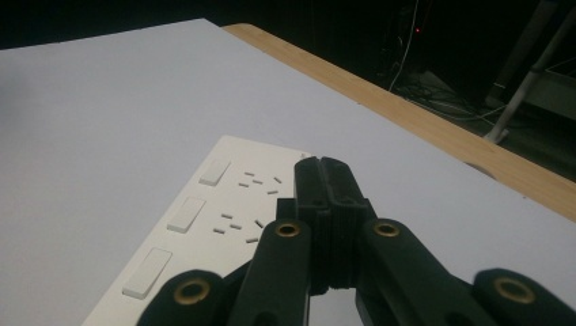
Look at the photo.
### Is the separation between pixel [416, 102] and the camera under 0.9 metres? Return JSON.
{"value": false}

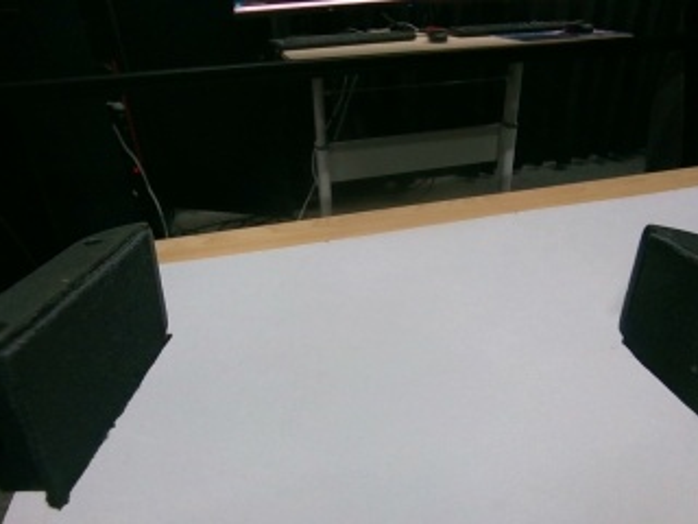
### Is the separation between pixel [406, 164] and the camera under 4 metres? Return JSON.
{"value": true}

